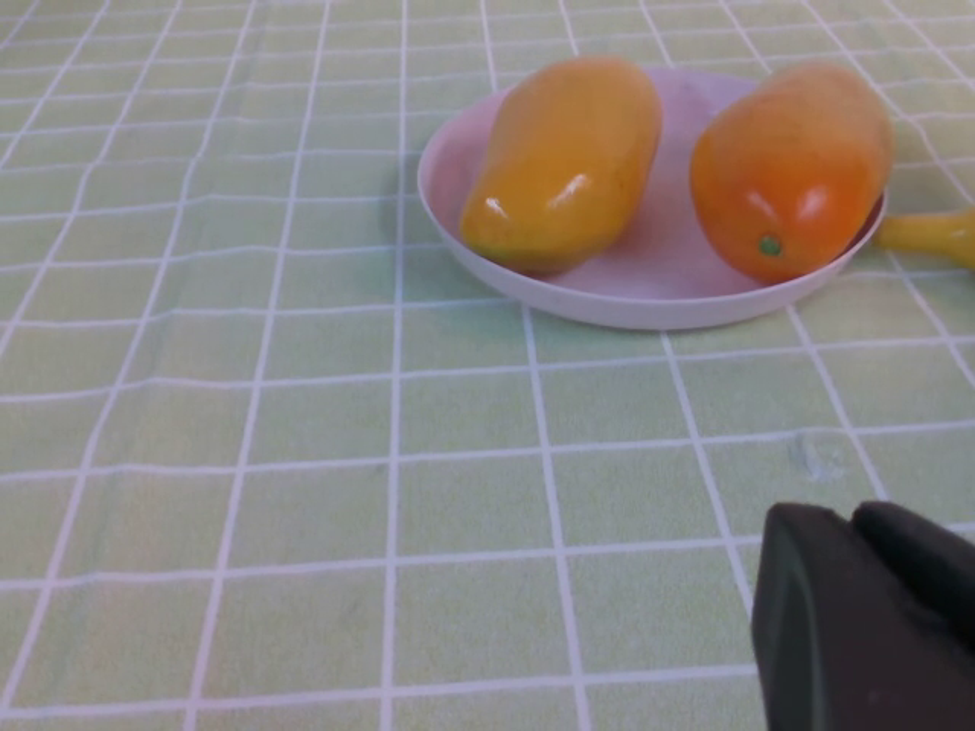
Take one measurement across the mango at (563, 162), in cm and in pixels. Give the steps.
Real size ≈ 6.3 cm
Endpoints: (490, 136), (643, 191)
Apparent size = sqrt((643 - 490)^2 + (191 - 136)^2) = 163 px
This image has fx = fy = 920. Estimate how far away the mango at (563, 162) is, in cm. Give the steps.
Distance = focal length * real size / apparent size = 920 * 6.3 / 163 = 35.6 cm
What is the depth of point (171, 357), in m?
0.336
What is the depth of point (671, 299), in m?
0.348
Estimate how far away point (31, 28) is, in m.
0.581
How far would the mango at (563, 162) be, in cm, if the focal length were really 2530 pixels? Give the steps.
Distance = focal length * real size / apparent size = 2530 * 6.3 / 163 = 97.8 cm
